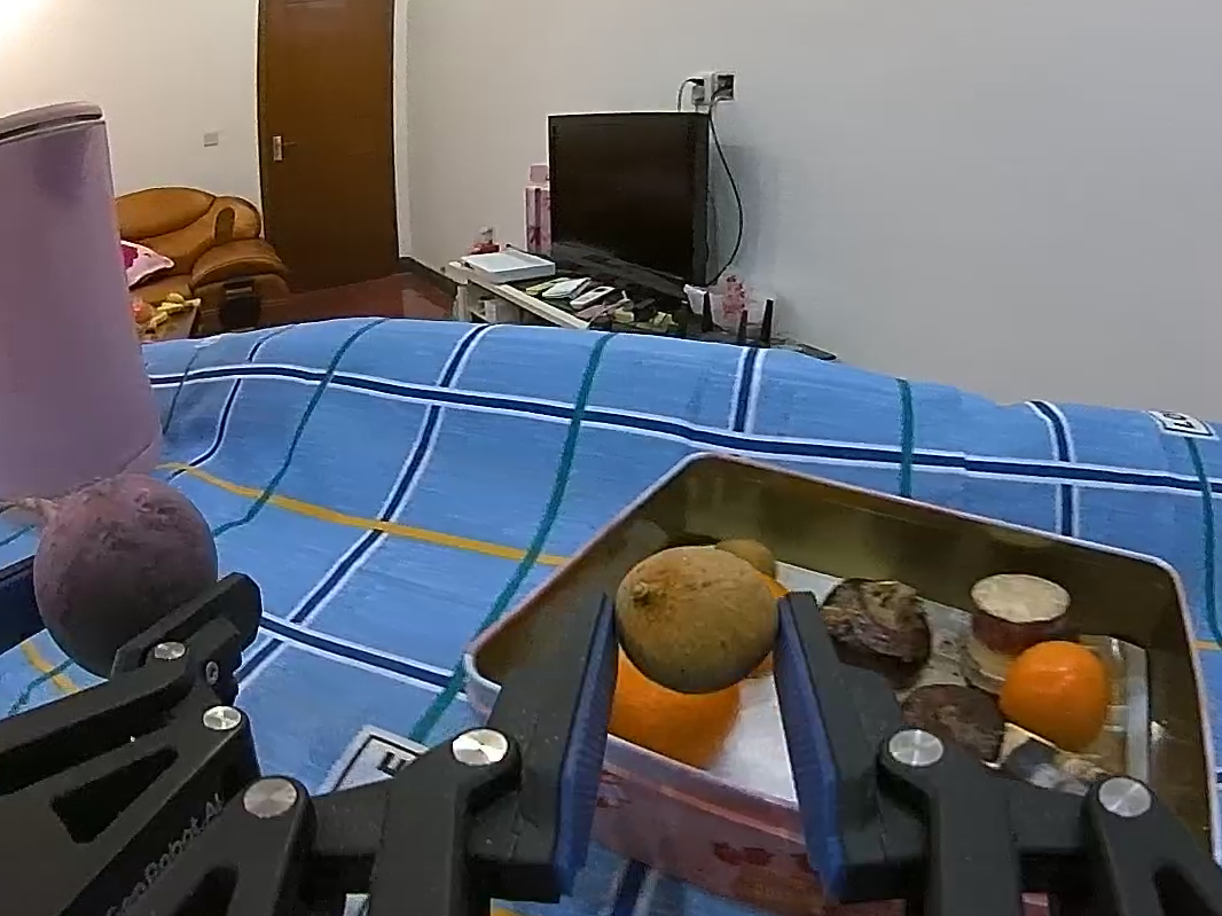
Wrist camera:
Question: Is the blue checked cloth seen at 429,462 found to the left or right of the small yellow-brown fruit seen at 696,617 in this wrist-cam image?
Answer: left

Question: Would carrying the small yellow-brown fruit seen at 696,617 to the blue checked cloth seen at 429,462 move it farther from the camera or closer to the camera?
Answer: farther

Question: Would you say the blue checked cloth seen at 429,462 is closer to the viewer than the television, or farther from the viewer?
Answer: closer

Question: With respect to the picture, does the blue checked cloth seen at 429,462 head down or up to reach the small yellow-brown fruit seen at 696,617?
Answer: down

